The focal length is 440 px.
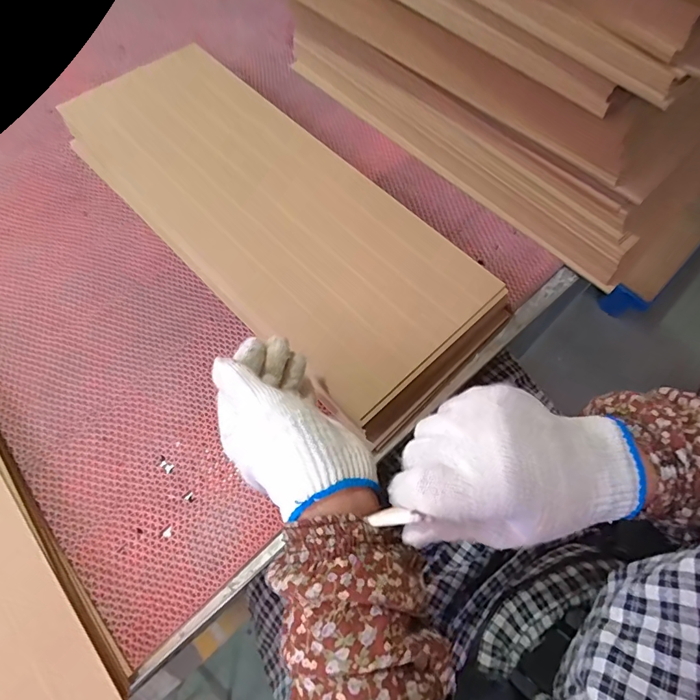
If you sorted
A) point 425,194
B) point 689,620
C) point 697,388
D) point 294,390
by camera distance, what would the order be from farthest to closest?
1. point 697,388
2. point 425,194
3. point 294,390
4. point 689,620

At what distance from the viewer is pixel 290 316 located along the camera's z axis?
42.1cm

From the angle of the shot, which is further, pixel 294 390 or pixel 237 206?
pixel 237 206

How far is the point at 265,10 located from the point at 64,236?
1.477 feet

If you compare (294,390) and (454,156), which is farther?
(454,156)

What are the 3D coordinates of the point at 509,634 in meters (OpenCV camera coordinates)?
(0.118, 0.210, 0.325)

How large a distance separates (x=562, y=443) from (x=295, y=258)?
30.1 centimetres

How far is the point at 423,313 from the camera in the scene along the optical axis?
42.1cm

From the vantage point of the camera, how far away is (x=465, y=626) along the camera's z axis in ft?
1.227

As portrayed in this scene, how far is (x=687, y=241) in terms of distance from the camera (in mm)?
1018

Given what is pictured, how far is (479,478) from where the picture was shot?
0.756ft

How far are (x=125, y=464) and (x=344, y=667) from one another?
0.269 meters

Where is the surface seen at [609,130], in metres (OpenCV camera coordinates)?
(0.223, -0.189, 0.379)

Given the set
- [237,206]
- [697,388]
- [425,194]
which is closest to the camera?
[237,206]

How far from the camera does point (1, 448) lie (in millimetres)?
383

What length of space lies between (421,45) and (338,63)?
0.152 meters

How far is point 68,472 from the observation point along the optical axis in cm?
38.9

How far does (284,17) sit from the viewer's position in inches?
25.33

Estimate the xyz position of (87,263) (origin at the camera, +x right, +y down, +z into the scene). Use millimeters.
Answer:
(-291, -96, 491)

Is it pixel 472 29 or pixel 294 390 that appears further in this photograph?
pixel 472 29

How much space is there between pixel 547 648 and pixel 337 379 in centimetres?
25.4

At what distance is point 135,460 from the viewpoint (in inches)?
15.53

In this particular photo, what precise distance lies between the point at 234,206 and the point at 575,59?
33.4 cm
